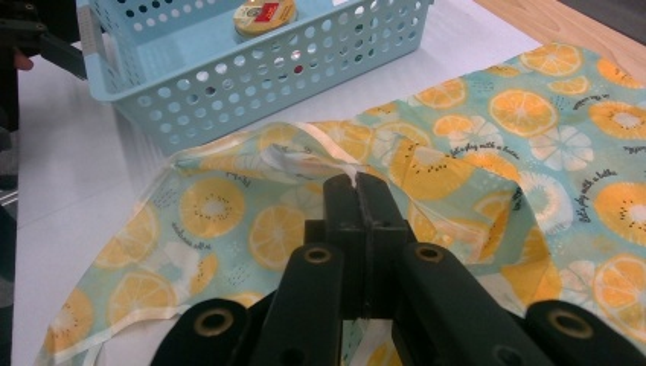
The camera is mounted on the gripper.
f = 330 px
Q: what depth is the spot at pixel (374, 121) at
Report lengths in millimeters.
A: I'd say 281 millimeters.
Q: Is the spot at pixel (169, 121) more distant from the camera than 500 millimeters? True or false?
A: False
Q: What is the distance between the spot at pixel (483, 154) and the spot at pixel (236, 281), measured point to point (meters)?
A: Close to 0.208 meters.
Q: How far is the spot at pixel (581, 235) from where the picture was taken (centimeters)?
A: Approximately 21.7 centimeters.
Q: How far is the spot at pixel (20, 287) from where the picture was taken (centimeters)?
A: I'd say 24.7 centimeters.
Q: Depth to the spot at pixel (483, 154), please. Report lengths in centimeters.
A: That's 25.7 centimeters.
